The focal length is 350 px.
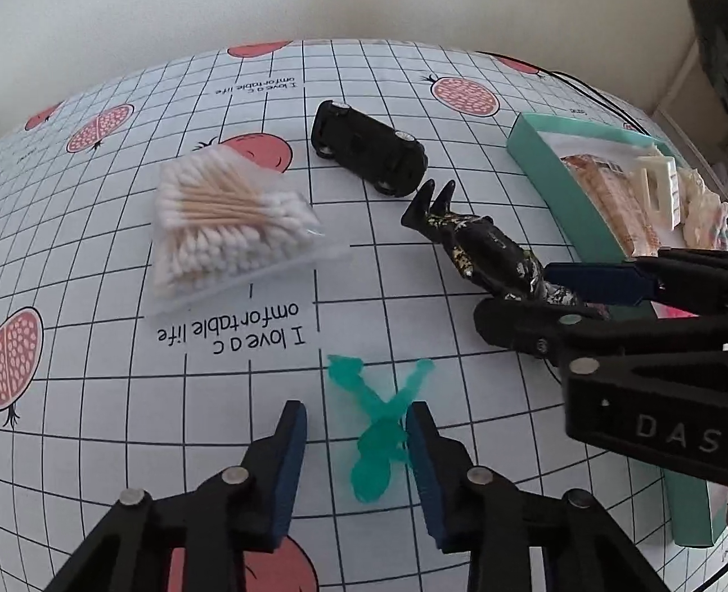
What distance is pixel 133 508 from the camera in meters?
0.06

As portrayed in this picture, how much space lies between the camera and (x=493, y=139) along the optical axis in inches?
8.81

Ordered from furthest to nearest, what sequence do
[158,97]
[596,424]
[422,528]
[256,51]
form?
1. [256,51]
2. [158,97]
3. [422,528]
4. [596,424]

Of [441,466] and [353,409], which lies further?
[353,409]

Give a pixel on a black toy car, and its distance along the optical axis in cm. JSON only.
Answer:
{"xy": [369, 147], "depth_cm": 17.2}

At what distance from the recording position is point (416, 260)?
165 millimetres

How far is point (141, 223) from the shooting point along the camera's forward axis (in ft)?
0.54

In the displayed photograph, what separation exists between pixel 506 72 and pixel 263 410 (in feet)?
1.29

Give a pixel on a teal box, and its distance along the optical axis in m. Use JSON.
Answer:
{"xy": [551, 173], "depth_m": 0.183}

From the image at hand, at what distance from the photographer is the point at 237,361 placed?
0.14 meters

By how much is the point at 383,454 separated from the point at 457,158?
18.1cm

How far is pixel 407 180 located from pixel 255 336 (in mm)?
107

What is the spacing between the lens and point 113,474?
0.343 feet

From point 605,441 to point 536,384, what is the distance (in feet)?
0.28

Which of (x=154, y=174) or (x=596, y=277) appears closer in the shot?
(x=596, y=277)

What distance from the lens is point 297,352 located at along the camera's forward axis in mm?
139

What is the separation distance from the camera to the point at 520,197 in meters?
0.20

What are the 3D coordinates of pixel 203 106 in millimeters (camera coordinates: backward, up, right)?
(-224, 153, -124)

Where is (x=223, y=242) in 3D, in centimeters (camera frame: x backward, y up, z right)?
(-13.4, 2.3, -5.8)
